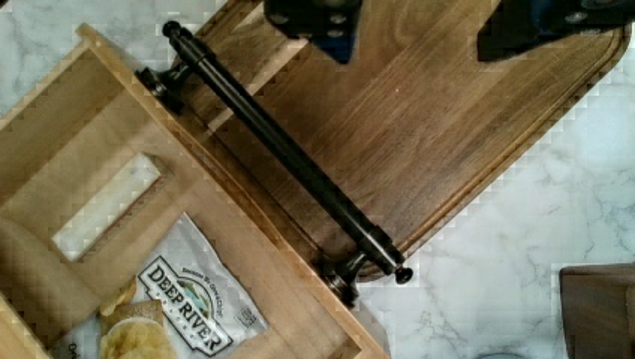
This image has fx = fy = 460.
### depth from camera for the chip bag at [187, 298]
The chip bag at [187, 298] sits about 0.409 m away.

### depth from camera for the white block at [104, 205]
The white block at [104, 205] sits about 0.413 m away.

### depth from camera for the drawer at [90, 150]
The drawer at [90, 150] sits about 0.456 m away.

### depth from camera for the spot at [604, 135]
The spot at [604, 135] sits about 0.442 m away.

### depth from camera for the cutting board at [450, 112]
The cutting board at [450, 112] sits about 0.447 m away.

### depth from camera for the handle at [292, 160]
The handle at [292, 160] sits about 0.385 m away.

